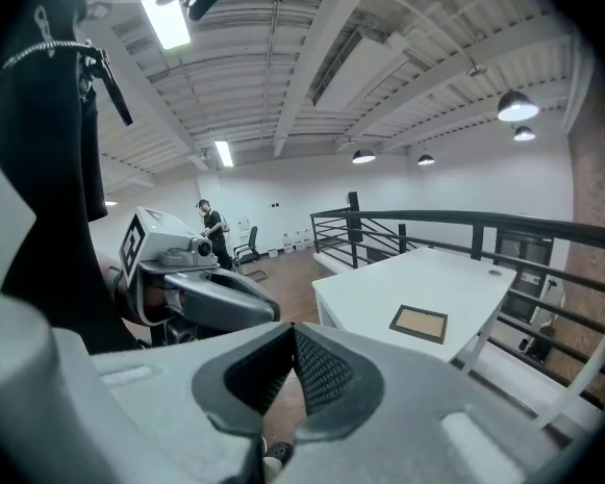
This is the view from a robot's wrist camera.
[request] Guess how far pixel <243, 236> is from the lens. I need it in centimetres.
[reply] 387.5cm
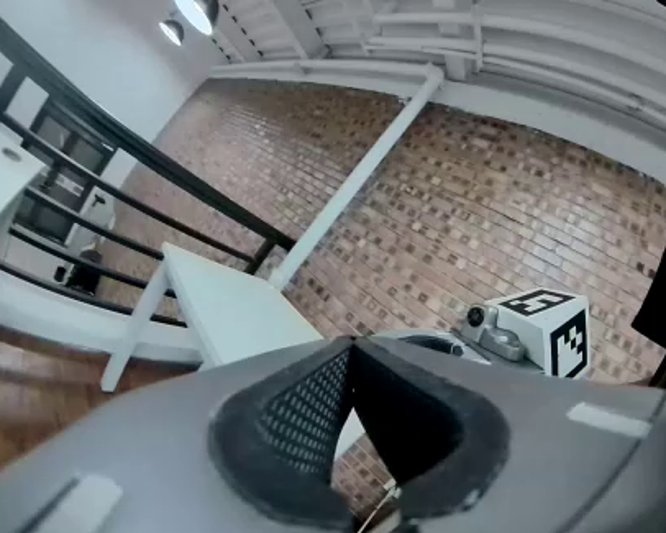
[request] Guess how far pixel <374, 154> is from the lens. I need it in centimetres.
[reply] 134.2cm
